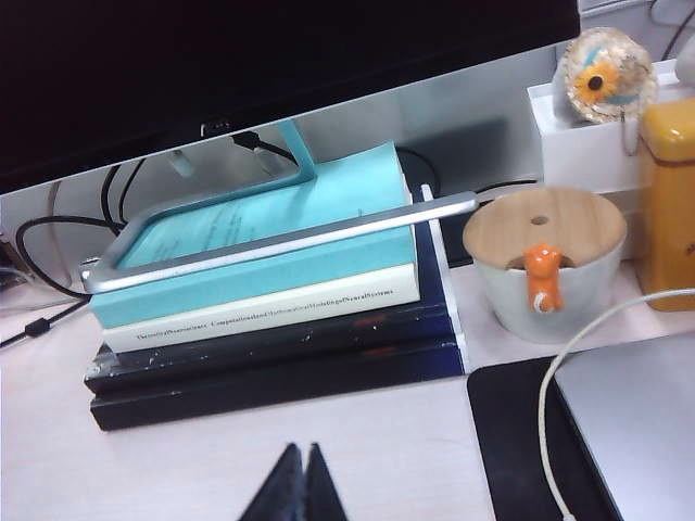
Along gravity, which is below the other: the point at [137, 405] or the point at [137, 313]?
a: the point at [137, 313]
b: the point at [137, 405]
b

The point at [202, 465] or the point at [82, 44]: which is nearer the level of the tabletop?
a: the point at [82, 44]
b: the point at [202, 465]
b

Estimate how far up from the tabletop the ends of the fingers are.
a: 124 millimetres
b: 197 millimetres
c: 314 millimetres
b

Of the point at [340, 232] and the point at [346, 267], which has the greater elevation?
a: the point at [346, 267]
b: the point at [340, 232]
b

